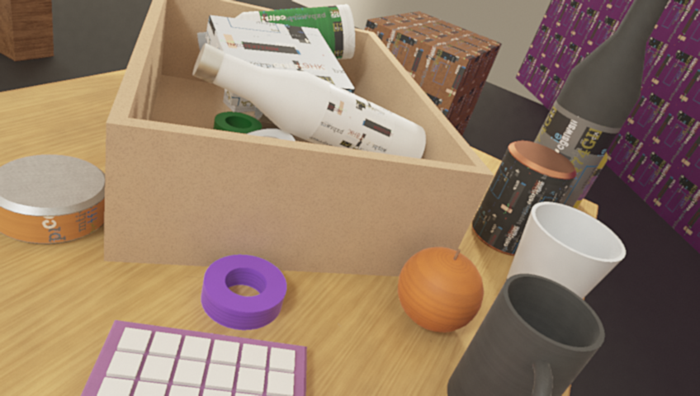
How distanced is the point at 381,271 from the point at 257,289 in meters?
0.119

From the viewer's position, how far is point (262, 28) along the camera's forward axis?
567 millimetres

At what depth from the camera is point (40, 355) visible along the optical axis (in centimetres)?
31.0

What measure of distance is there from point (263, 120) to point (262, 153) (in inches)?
10.28

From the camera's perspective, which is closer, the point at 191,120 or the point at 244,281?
the point at 244,281

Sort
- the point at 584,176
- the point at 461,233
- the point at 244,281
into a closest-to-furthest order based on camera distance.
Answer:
the point at 244,281
the point at 461,233
the point at 584,176

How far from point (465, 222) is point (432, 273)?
8.0 cm

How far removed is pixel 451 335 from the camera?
1.388 feet

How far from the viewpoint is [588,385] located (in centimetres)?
174.2

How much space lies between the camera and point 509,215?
0.528 metres

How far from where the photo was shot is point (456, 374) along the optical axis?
363 mm

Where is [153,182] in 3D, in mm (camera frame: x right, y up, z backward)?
(-141, 11, -358)

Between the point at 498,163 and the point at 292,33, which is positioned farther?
the point at 498,163

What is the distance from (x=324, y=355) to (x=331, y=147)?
157mm

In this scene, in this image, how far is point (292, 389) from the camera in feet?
1.041

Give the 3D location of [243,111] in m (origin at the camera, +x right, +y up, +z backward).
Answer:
(-0.142, 0.115, -0.668)

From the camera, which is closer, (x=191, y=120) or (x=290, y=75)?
(x=290, y=75)

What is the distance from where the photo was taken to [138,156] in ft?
1.129

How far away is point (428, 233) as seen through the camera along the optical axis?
44.6 centimetres

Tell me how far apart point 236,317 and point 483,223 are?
1.006ft

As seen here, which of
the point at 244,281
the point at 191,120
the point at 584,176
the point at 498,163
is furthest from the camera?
the point at 498,163

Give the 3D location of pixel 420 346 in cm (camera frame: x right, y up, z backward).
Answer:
(5.7, -12.0, -40.3)

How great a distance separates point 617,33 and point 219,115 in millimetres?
448
